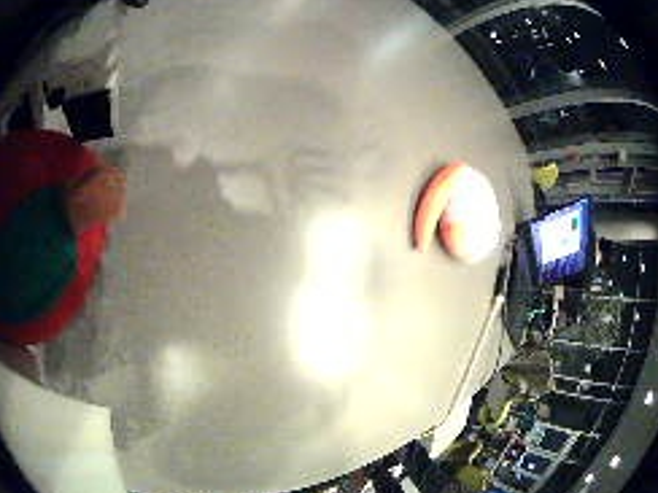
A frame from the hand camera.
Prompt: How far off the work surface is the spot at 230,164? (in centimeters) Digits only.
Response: 0.0

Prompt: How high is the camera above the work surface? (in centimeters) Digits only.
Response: 11.7

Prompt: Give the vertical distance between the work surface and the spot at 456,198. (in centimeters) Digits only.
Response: 2.7

